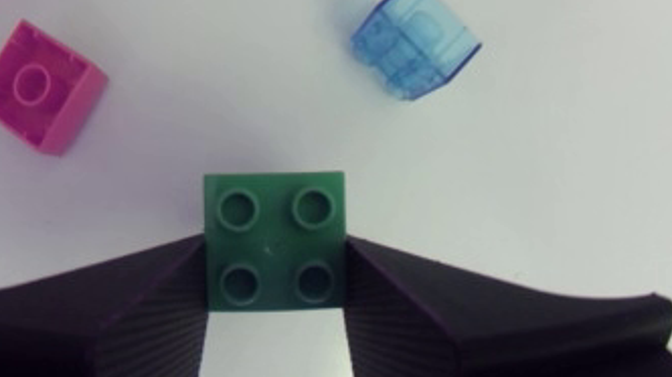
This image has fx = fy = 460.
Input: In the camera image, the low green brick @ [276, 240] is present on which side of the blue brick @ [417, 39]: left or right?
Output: left
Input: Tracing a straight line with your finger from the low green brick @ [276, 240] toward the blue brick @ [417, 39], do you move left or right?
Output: right
